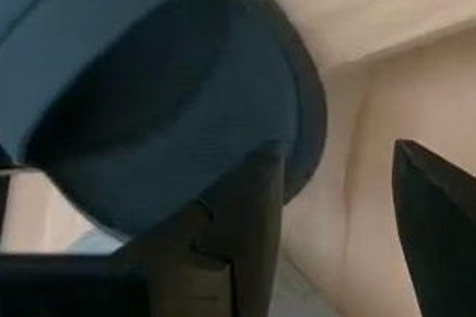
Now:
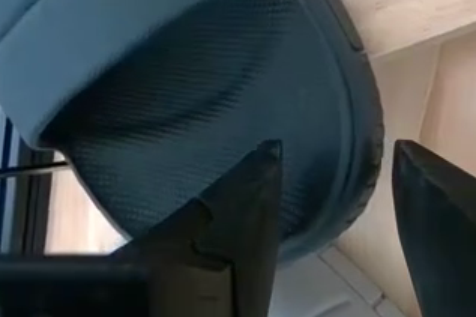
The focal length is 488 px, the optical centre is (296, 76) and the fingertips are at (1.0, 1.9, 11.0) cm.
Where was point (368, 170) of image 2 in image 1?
[305, 177]
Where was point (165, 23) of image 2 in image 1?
[132, 24]
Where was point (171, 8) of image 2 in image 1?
[138, 9]
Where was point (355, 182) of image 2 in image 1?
[295, 188]
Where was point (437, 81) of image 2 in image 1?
[364, 104]
